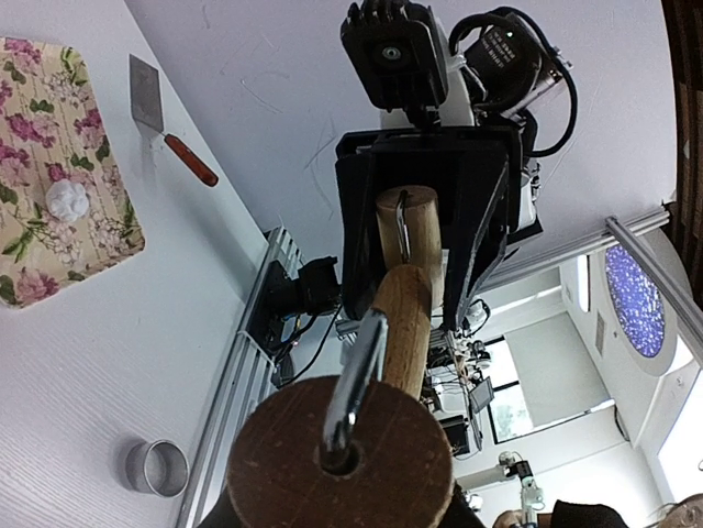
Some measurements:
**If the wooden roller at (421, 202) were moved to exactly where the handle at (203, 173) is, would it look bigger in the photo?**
no

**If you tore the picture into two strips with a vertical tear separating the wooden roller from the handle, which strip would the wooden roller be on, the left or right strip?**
right

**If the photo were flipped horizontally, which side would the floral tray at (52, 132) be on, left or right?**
right

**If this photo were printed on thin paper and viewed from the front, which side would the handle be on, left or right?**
left

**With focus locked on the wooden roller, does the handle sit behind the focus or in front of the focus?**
behind the focus

